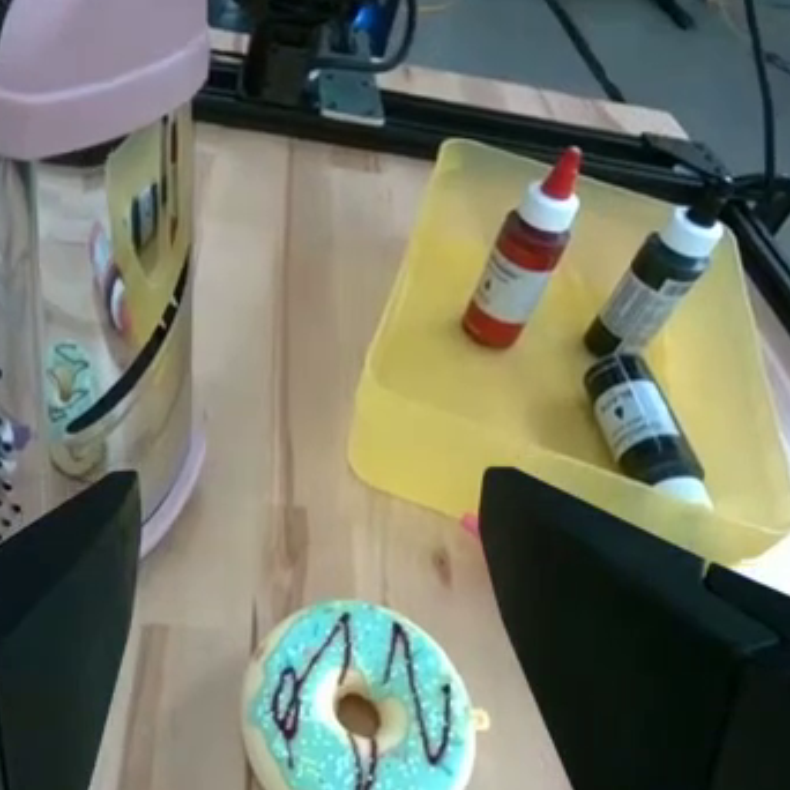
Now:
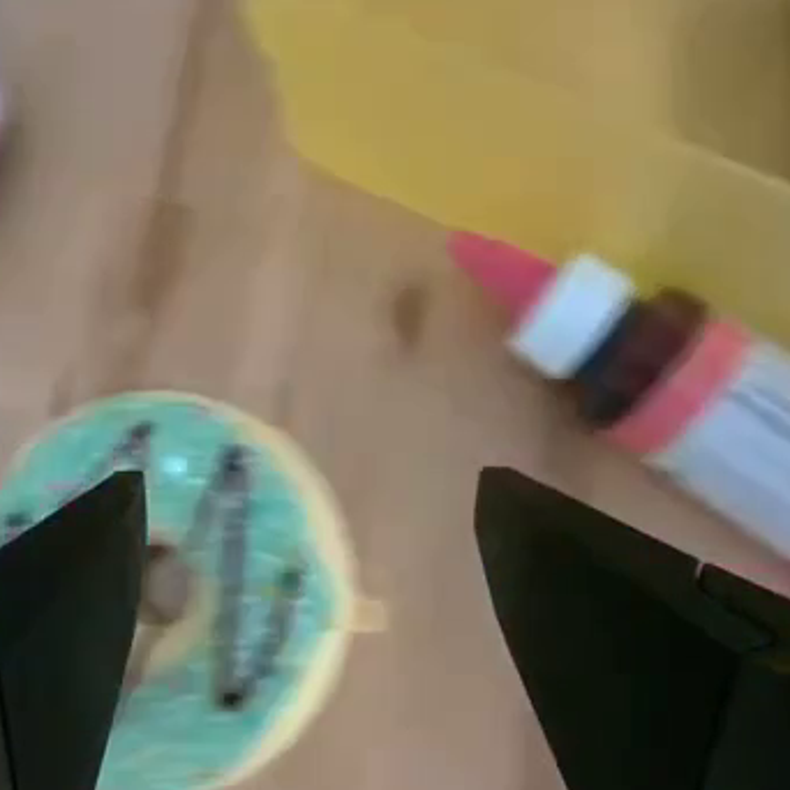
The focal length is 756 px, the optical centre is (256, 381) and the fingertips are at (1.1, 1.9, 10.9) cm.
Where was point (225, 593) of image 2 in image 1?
[413, 701]
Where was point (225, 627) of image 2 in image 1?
[419, 720]
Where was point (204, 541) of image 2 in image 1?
[390, 677]
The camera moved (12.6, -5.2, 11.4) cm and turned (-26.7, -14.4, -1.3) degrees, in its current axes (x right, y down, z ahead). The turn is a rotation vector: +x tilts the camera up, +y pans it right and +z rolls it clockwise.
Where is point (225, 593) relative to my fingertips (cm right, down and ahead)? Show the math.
In image 1: (413, 701)
Lens distortion: small
With the camera's turn undone = (413, 701) rotated by (26.7, 14.4, 1.3) degrees = (603, 346)
Disparity in x = 603 - 225 = 378 px
Pixels from centre = 603 - 256 = 347 px
Depth = (focal length * move right - pixels from centre * move ahead) / disparity = (756 * 12.6 - 347 * 11.4) / 378 = (9525.6 - 3955.8) / 378 = 5569.8 / 378 = 14.7 cm
Right of the camera = (x - centre x) * depth / focal length = (225 - 256) * 14.7 / 756 = -0.6 cm
Down from the camera = (y - centre y) * depth / focal length = (593 - 381) * 14.7 / 756 = 4.1 cm
From the fingertips = (right, down, depth) - fingertips = (-0.6, 4.1, 14.7) - (1.1, 1.9, 10.9) = (-1.7, 2.2, 3.8) cm
Is that point where the fingertips would close? no
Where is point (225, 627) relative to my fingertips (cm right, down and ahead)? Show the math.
In image 1: (419, 720)
Lens distortion: small
With the camera's turn undone = (419, 720) rotated by (26.7, 14.4, 1.3) degrees = (607, 363)
Disparity in x = 607 - 225 = 382 px
Pixels from centre = 607 - 256 = 351 px
Depth = (focal length * move right - pixels from centre * move ahead) / disparity = (756 * 12.6 - 351 * 11.4) / 382 = (9525.6 - 4001.4) / 382 = 5524.2 / 382 = 14.5 cm
Right of the camera = (x - centre x) * depth / focal length = (225 - 256) * 14.5 / 756 = -0.6 cm
Down from the camera = (y - centre y) * depth / focal length = (627 - 381) * 14.5 / 756 = 4.7 cm
From the fingertips = (right, down, depth) - fingertips = (-0.6, 4.7, 14.5) - (1.1, 1.9, 10.9) = (-1.7, 2.8, 3.6) cm
Is that point where the fingertips would close? no
